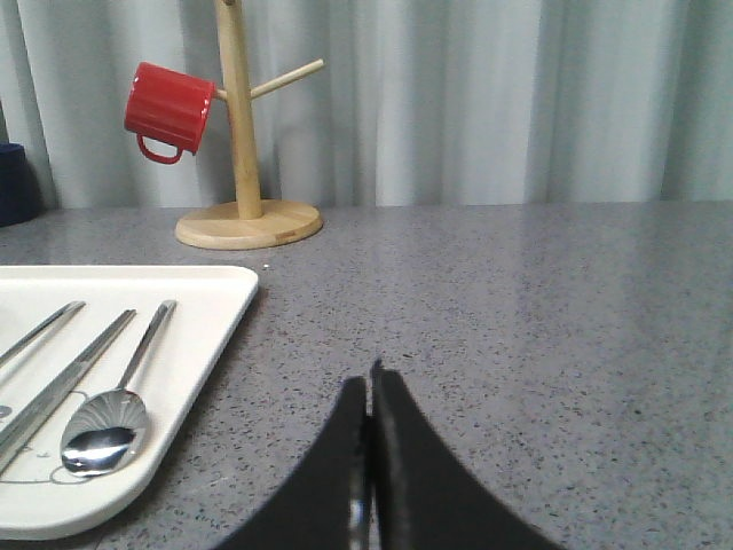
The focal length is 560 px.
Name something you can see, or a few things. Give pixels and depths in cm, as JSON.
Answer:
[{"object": "tray", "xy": [201, 327], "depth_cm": 38.0}, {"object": "spoon", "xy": [105, 427], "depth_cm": 26.7}]

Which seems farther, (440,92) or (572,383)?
(440,92)

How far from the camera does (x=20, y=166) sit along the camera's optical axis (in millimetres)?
628

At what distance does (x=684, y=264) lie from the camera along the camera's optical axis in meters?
0.474

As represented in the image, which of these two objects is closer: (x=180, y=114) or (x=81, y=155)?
(x=180, y=114)

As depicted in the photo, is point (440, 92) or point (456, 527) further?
point (440, 92)

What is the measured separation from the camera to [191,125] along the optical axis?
511 millimetres

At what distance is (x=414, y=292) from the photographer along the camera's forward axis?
430mm

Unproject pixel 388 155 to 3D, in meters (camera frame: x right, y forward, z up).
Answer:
(0.030, 0.646, 0.122)

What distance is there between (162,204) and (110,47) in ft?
0.600

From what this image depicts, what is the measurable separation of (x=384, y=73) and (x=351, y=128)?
74mm

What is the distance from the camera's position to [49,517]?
210 millimetres

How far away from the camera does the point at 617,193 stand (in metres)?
0.657

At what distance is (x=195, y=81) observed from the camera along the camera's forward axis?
0.511 m

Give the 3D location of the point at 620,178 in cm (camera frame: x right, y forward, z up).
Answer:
(29.5, 65.1, 9.6)

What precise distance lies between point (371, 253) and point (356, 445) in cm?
42.9

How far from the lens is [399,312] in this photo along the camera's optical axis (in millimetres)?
398

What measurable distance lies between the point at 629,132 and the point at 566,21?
0.140 metres
